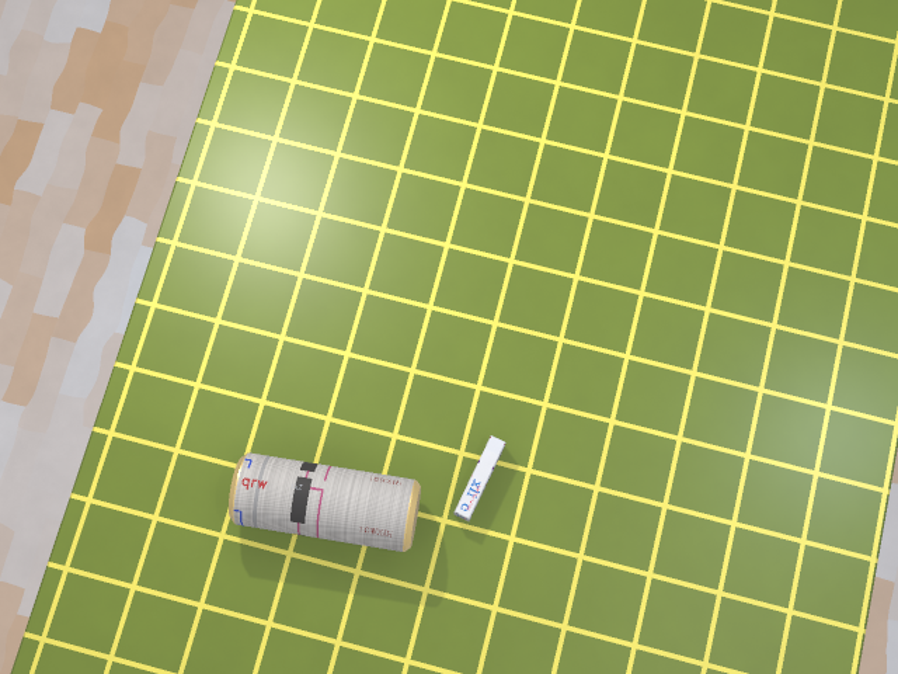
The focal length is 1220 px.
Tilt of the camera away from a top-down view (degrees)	14
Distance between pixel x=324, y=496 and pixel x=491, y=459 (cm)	12.9
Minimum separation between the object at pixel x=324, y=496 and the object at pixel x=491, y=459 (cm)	2.7
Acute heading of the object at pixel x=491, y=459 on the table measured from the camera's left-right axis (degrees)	64
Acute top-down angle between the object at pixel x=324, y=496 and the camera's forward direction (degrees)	79
